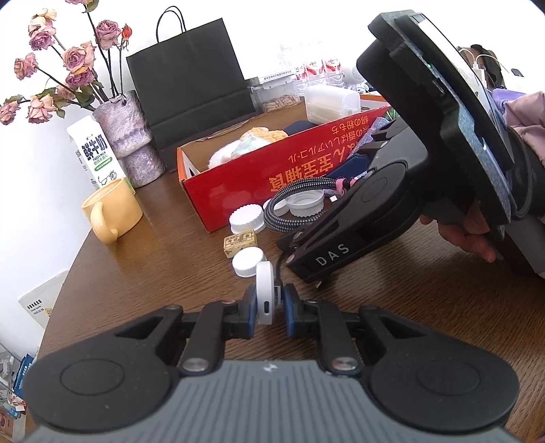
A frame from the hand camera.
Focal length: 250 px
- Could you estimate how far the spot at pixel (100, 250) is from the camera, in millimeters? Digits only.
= 361
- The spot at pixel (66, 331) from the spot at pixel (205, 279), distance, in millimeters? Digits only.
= 206
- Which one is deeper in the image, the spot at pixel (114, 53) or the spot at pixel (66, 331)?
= spot at pixel (114, 53)
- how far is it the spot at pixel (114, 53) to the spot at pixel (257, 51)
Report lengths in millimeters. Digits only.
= 412
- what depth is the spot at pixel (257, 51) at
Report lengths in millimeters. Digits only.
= 603
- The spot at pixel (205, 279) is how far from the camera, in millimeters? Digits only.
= 228
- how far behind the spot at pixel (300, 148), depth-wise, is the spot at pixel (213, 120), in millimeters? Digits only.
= 290
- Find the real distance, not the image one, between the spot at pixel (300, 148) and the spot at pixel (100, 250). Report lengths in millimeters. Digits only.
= 357
